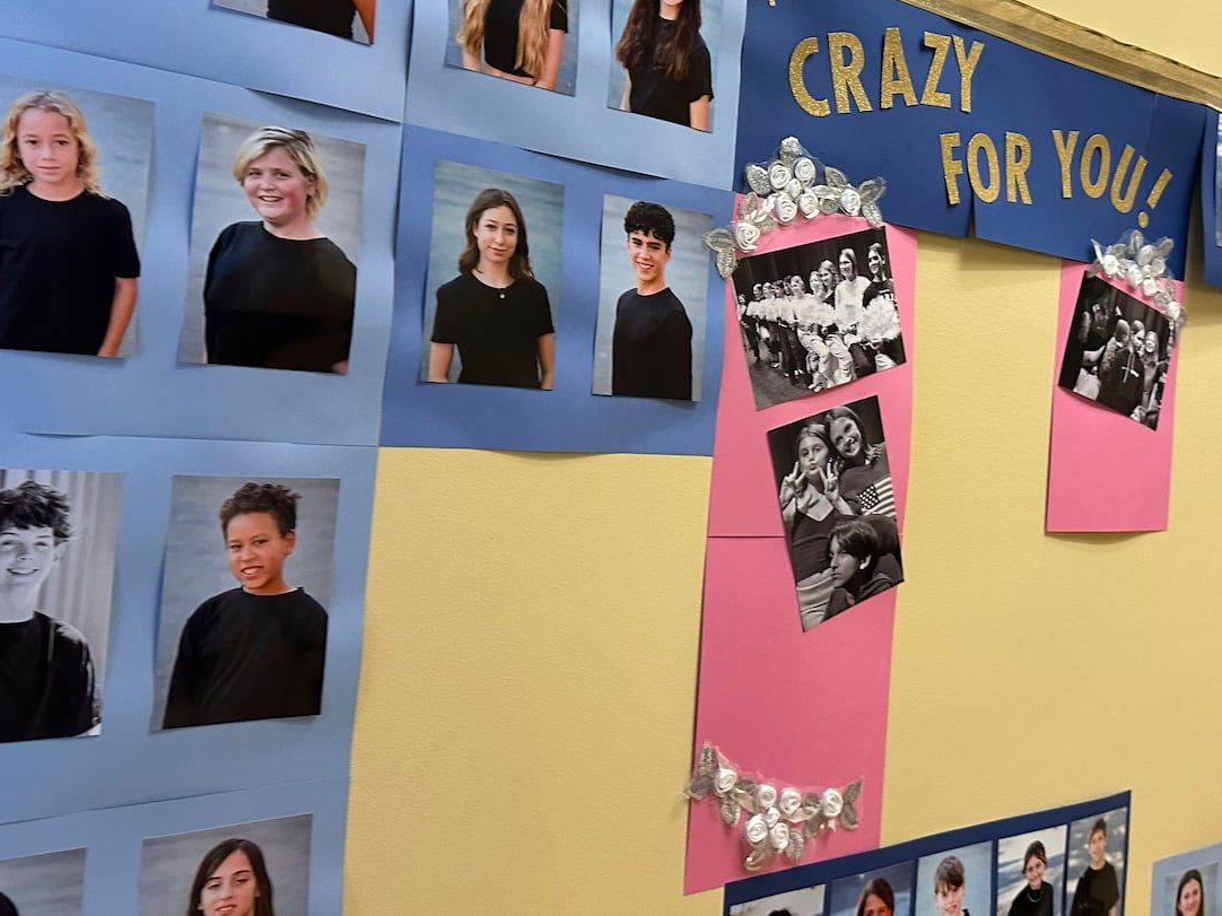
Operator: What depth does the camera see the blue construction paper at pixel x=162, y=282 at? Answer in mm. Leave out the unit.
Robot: 1037
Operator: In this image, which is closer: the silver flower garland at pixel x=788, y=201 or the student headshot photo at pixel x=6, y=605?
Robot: student headshot photo
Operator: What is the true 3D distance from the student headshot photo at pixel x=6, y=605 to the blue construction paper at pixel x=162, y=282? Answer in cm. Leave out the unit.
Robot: 22.1
